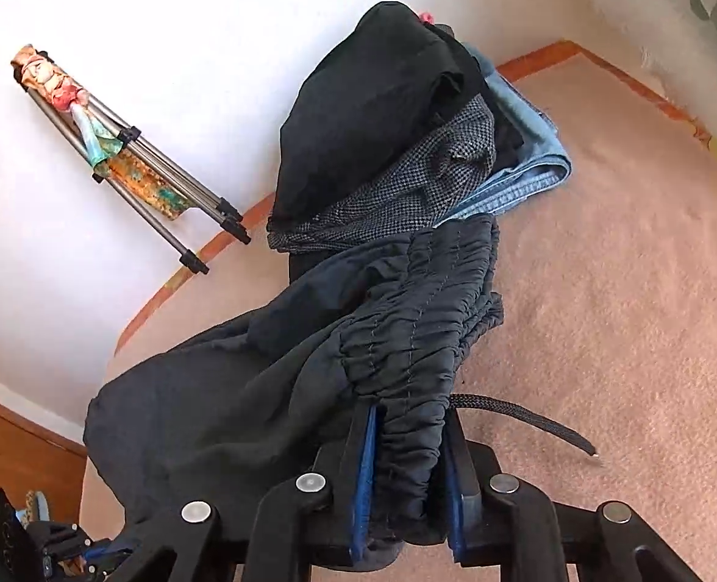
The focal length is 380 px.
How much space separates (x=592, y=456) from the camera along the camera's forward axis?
152 millimetres

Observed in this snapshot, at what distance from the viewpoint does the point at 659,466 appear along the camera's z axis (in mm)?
125

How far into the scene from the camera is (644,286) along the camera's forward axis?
179 mm

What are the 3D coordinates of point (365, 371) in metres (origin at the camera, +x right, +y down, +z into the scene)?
(0.002, 0.026, 0.121)

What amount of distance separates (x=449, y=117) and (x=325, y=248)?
0.145 meters

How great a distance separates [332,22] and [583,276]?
42.7 cm

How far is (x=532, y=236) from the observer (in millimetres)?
249

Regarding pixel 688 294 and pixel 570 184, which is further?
pixel 570 184

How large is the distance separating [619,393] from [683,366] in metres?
0.042

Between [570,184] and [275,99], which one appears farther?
[275,99]

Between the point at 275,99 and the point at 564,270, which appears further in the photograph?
the point at 275,99

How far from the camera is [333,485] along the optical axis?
0.075m

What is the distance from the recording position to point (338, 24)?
1.304ft

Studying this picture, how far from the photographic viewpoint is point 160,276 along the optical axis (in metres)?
0.744

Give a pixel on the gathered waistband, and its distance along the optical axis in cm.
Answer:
(414, 329), 11.9 cm

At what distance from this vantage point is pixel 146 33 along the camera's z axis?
0.365 m

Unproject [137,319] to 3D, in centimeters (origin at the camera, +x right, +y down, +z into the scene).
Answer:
(-53.6, 6.1, 79.5)

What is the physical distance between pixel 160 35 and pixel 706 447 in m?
0.670
